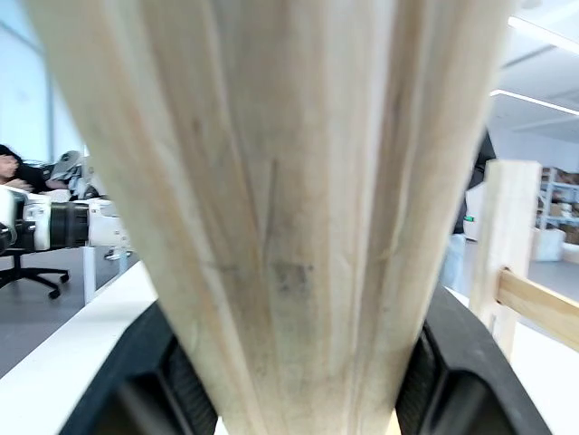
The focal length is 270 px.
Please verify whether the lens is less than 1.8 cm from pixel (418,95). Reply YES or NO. NO
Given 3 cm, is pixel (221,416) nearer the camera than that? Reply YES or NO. NO
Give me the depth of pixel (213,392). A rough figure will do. Around 6 cm
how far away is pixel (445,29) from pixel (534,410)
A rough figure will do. Around 6 cm
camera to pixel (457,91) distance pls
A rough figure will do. Around 4 cm
